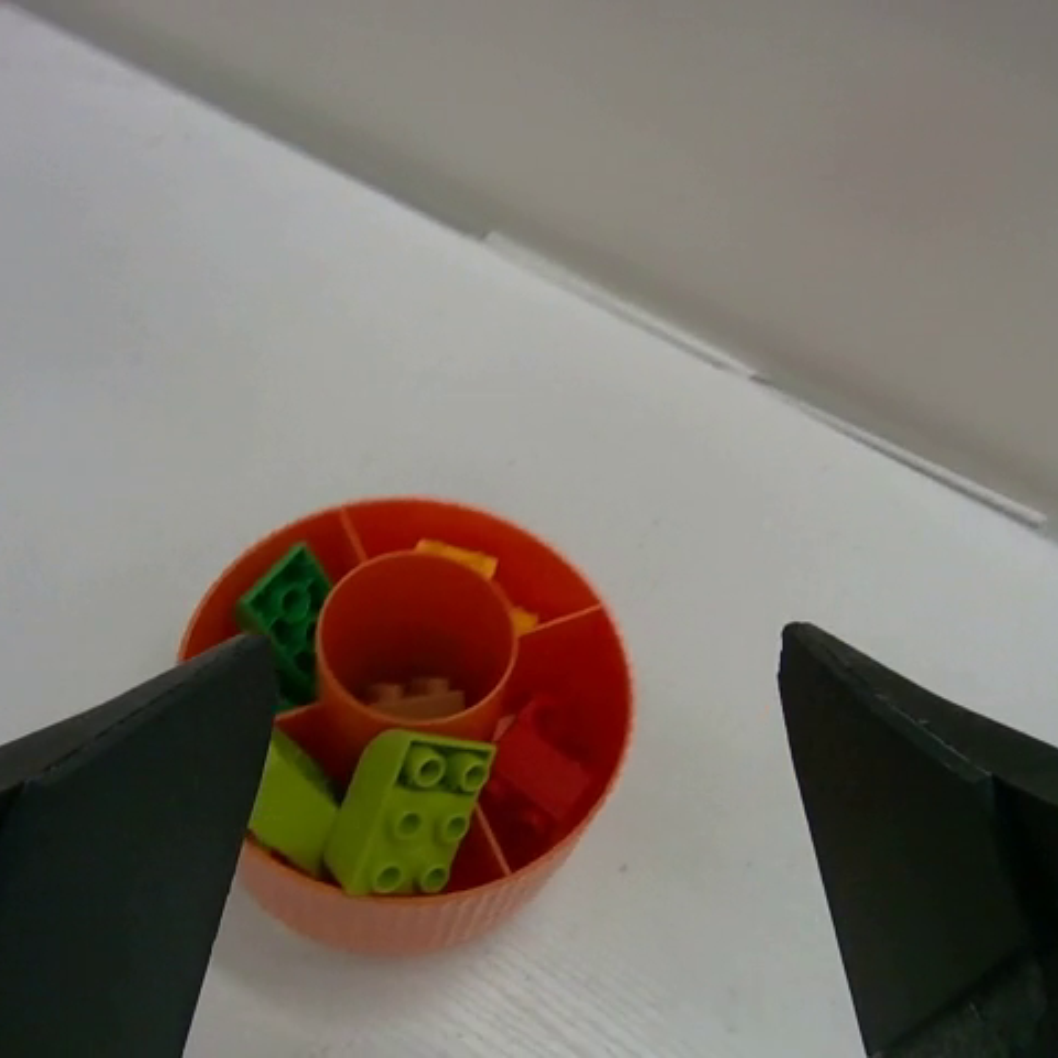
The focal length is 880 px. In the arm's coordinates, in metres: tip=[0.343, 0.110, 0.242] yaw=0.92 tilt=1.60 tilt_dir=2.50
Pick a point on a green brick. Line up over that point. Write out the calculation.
Green brick: pixel (408, 805)
Going straight down, the gripper lands at: (447, 913)
Gap right in the picture ≈ -0.015 m
Gap up in the picture ≈ 0.021 m
Picture right, in the arm's axes = (cos(yaw), sin(yaw)) = (cos(0.92), sin(0.92)) = (0.606, 0.796)
Picture up, in the arm's axes = (-sin(yaw), cos(yaw)) = (-0.796, 0.606)
Move = gap right · picture right + gap up · picture up = -0.015 · (0.606, 0.796) + 0.021 · (-0.796, 0.606) = (-0.026, 0.001) m
Goal = tip + move = (0.343, 0.110) + (-0.026, 0.001) = (0.317, 0.111) m
Length of the move = √((-0.026)² + 0.001²) = 0.026 m
Lined up before moving (within 0.02 m)? 0.026 ≥ 0.02, so no
